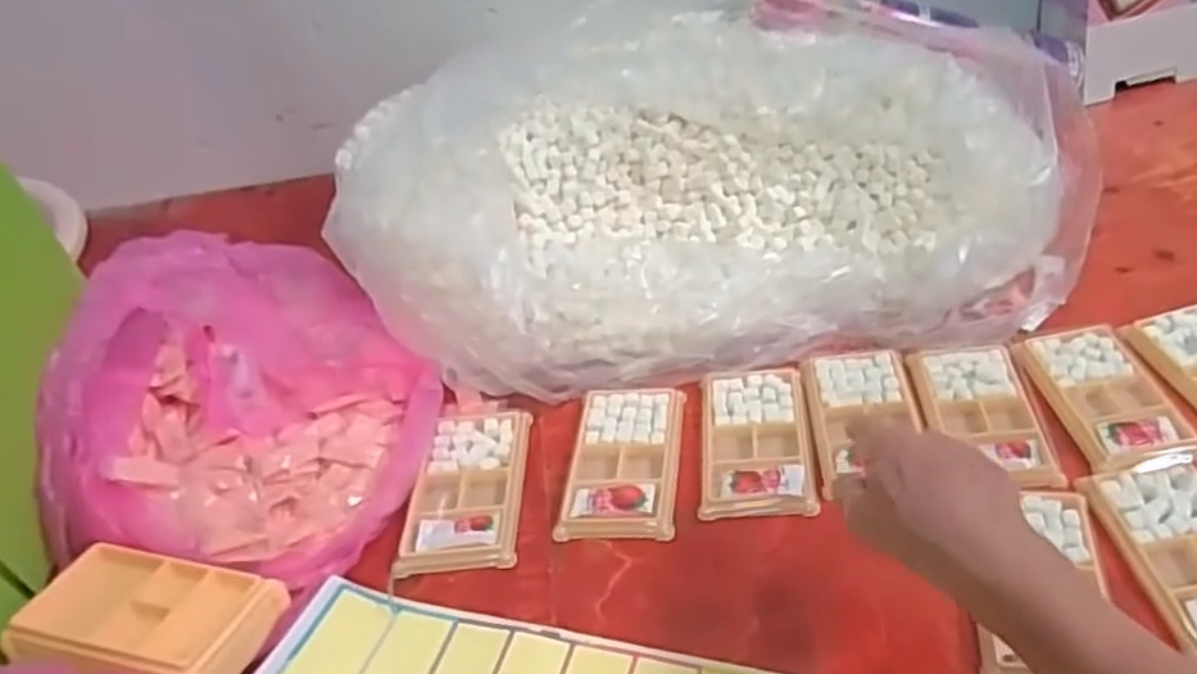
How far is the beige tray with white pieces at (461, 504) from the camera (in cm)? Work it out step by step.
Edge pixels: (461, 413), (461, 570)
Actual size ~ 11.3 cm
Apparent size = 570 - 413 = 157 px
Focal length ~ 870 px
Depth = focal length * actual size / apparent size = 870 * 11.3 / 157 = 62.6 cm
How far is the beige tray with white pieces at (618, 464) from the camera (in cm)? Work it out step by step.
Edge pixels: (618, 389), (618, 538)
Actual size ~ 10.8 cm
Apparent size = 538 - 389 = 149 px
Depth = focal length * actual size / apparent size = 870 * 10.8 / 149 = 63.1 cm
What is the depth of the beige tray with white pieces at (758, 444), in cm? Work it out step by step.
Edge pixels: (758, 370), (758, 516)
Actual size ~ 10.6 cm
Apparent size = 516 - 370 = 146 px
Depth = focal length * actual size / apparent size = 870 * 10.6 / 146 = 63.2 cm
